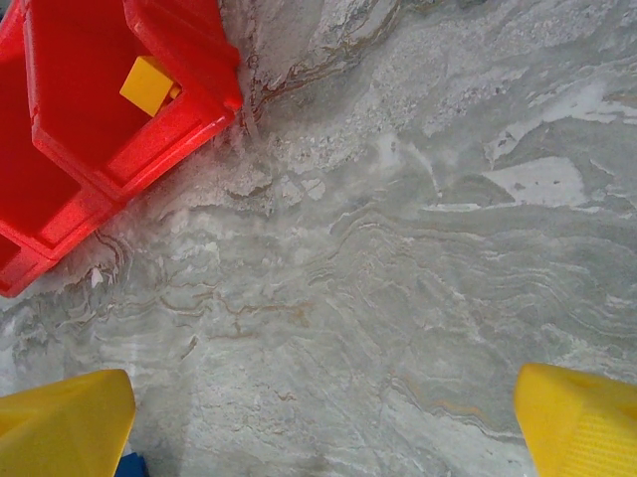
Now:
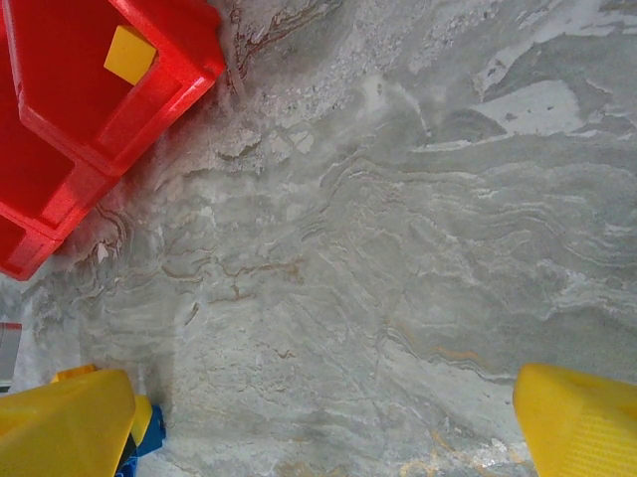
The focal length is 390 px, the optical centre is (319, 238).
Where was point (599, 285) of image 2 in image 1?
[600, 353]
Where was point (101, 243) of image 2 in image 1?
[95, 268]
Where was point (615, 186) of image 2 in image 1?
[616, 260]
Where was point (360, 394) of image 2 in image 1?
[362, 442]
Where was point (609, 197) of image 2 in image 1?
[611, 270]
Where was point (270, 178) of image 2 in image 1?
[279, 220]
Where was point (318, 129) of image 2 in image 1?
[330, 178]
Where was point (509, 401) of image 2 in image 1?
[511, 460]
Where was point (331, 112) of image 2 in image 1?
[345, 164]
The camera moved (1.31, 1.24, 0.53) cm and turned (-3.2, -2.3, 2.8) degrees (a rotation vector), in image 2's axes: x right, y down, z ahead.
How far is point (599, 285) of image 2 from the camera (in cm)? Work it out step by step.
Same point in image 1: (600, 353)
Lens distortion: small
With the camera's turn undone = (600, 353) rotated by (3.2, 2.3, -2.8) degrees = (625, 318)
Parallax in y = 318 − 285 = 33 px
Pixels from centre = 318 − 238 = 80 px
Depth = (focal length × move down − pixels from centre × move ahead) ÷ parallax = (390 × 1.24 − 80 × 0.53) ÷ 33 = (483.6 − 42.4) ÷ 33 = 441.2 ÷ 33 = 13.4 cm
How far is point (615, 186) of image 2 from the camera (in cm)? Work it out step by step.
Same point in image 1: (616, 260)
Lens distortion: small
With the camera's turn undone = (616, 260) rotated by (3.2, 2.3, -2.8) degrees = (642, 223)
Parallax in y = 223 − 186 = 37 px
Pixels from centre = 223 − 238 = -15 px
Depth = (focal length × move down − pixels from centre × move ahead) ÷ parallax = (390 × 1.24 − (-15) × 0.53) ÷ 37 = (483.6 − (-7.95)) ÷ 37 = 491.55 ÷ 37 = 13.3 cm
